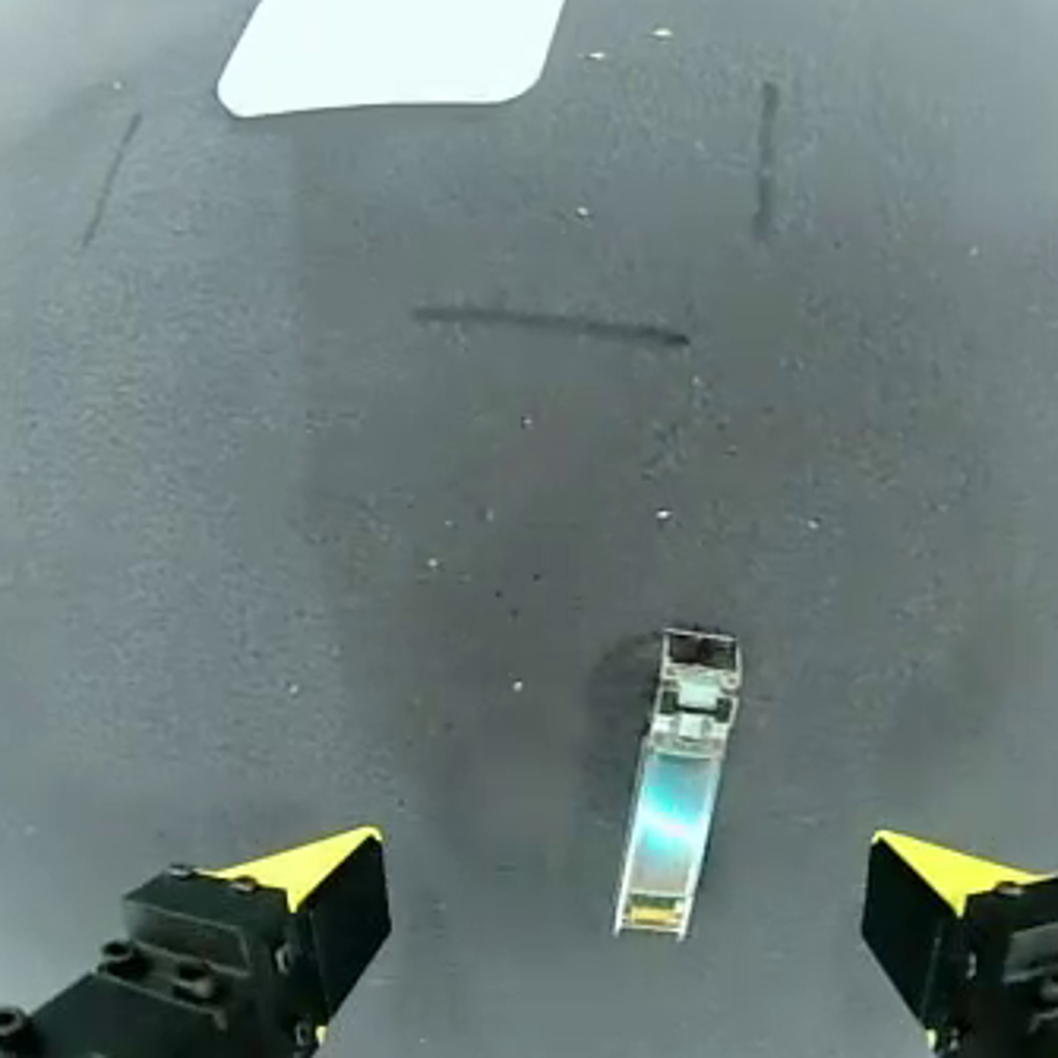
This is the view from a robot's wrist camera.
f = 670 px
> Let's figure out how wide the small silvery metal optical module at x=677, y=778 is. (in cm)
1.5 cm
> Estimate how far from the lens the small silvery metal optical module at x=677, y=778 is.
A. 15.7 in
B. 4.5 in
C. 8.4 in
B
